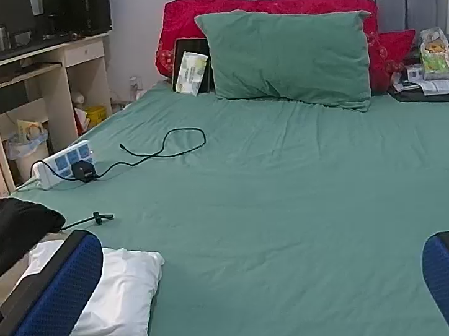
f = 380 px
Looking at the green pillow at (309,59), how wide is it?
(A) 7.6 in (B) 20.2 in (C) 12.4 in (D) 4.7 in

C

What is the true length of the green pillow at (309,59), not its size in pixels?
(A) 48.7 in (B) 24.0 in (C) 11.8 in

B

Where along the depth axis is the white garment at (112,322), counting from the camera?
(A) 80.4 in (B) 8.1 in (C) 37.4 in (D) 17.4 in

D

